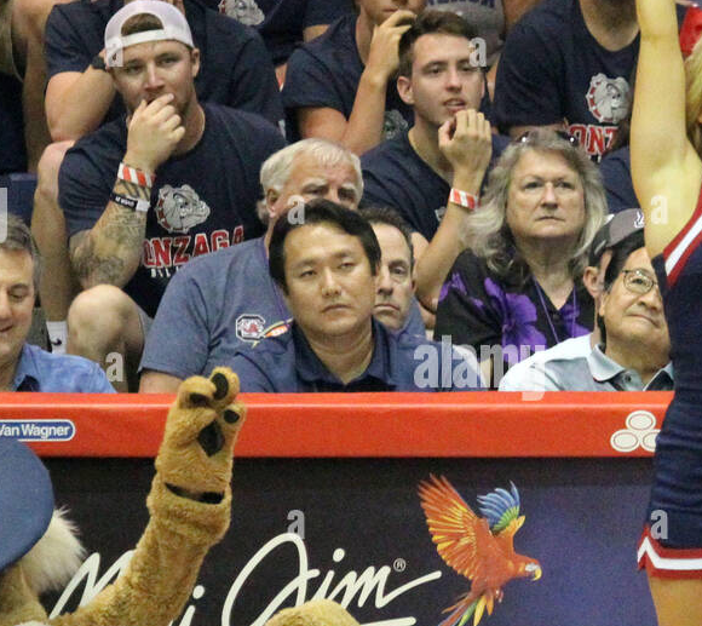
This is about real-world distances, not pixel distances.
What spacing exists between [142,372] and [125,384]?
34.4 inches

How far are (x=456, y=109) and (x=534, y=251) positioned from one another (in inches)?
39.3

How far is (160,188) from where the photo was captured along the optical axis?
1504 centimetres

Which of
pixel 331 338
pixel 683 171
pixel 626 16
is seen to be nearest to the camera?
pixel 683 171

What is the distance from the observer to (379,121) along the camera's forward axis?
15983mm

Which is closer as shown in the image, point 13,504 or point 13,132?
point 13,504

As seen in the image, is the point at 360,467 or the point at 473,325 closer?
the point at 360,467

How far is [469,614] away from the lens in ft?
37.5

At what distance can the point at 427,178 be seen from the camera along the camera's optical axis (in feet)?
50.9

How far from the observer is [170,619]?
430 inches

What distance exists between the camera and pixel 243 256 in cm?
1376

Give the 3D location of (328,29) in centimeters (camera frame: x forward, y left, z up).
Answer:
(1689, 8, 99)

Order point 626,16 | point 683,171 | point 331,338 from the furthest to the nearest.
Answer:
point 626,16
point 331,338
point 683,171

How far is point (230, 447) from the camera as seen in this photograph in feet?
35.2

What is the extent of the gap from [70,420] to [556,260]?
3.44 metres

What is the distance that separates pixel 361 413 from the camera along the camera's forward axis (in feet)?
37.3

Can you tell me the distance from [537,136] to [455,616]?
3529mm

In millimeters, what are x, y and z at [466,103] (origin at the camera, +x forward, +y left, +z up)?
(15375, -368, 667)

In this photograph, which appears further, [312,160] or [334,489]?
[312,160]

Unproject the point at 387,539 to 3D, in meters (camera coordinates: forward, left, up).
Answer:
(11.44, -0.09, -0.54)

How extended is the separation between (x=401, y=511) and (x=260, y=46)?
16.4ft

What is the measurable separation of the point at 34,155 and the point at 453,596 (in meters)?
5.91

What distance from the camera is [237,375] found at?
37.9ft
